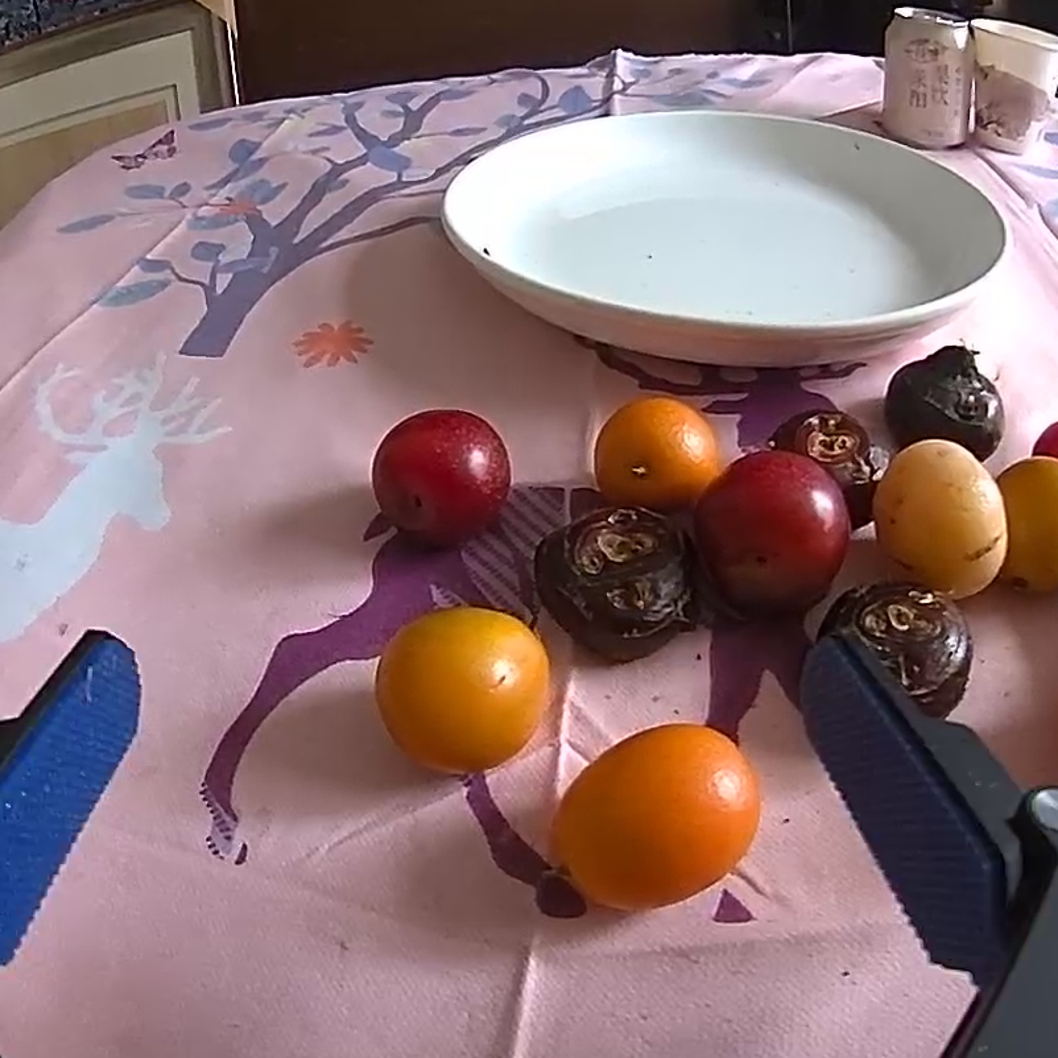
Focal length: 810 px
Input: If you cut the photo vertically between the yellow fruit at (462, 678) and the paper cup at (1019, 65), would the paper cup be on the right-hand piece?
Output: yes
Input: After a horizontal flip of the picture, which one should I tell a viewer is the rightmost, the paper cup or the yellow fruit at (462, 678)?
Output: the yellow fruit
